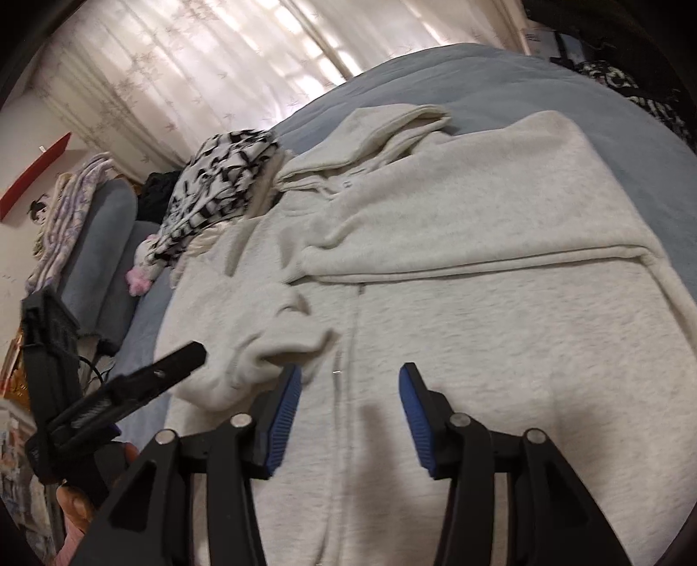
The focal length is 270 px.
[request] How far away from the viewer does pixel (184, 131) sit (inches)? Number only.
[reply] 41
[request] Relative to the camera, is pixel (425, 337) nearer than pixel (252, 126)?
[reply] Yes
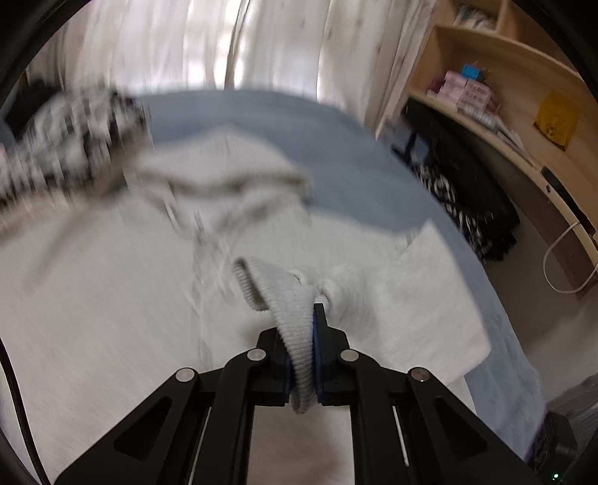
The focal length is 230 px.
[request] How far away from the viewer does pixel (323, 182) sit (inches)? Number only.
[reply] 15
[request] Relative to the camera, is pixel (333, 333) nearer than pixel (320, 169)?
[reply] Yes
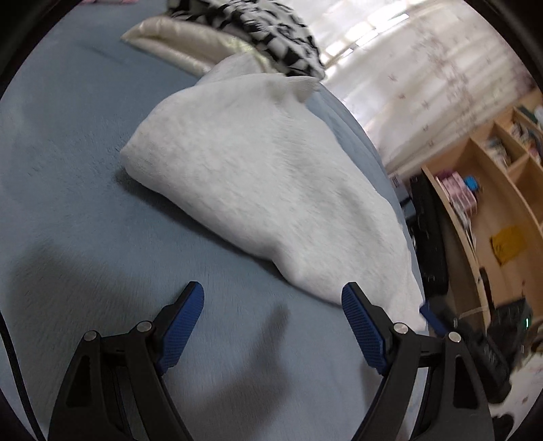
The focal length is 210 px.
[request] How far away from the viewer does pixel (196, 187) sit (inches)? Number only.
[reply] 5
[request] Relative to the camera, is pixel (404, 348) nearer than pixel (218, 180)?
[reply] Yes
